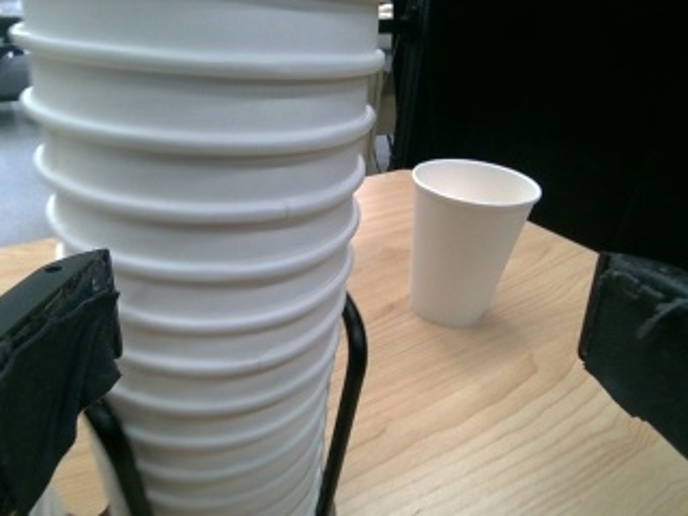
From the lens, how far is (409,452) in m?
0.266

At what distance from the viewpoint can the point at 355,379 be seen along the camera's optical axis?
0.530 ft

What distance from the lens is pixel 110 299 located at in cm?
7.9

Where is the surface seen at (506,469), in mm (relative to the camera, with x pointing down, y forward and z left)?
(116, 264, -88)

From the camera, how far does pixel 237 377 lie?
11.6 cm

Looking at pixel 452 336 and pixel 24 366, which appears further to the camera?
pixel 452 336

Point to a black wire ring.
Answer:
(351, 364)

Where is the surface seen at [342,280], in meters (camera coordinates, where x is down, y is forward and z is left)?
(0.006, 0.132, 0.001)

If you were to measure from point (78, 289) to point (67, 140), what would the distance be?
39 millimetres

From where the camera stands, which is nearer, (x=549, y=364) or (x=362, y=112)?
(x=362, y=112)

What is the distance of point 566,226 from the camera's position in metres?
1.170

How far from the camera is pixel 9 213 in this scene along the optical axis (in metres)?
1.838

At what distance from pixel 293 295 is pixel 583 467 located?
238mm

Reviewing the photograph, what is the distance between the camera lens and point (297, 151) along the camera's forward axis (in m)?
0.097

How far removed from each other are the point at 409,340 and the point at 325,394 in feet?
0.650

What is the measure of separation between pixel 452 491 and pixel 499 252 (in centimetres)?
16.0

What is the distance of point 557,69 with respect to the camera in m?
1.109

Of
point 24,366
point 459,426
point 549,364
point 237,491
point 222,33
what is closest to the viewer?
point 24,366
